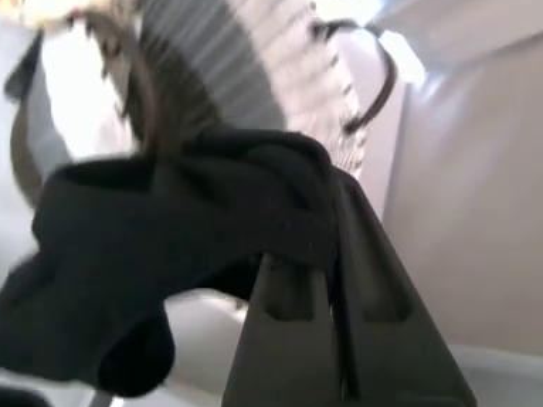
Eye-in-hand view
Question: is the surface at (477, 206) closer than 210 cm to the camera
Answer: Yes

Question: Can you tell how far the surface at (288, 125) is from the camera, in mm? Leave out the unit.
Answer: 697

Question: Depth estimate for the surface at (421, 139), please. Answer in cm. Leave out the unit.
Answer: 127.1

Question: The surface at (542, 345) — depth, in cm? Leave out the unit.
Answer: 85.1

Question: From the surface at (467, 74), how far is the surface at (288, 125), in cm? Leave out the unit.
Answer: 80.3

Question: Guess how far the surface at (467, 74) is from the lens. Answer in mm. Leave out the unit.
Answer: 1257

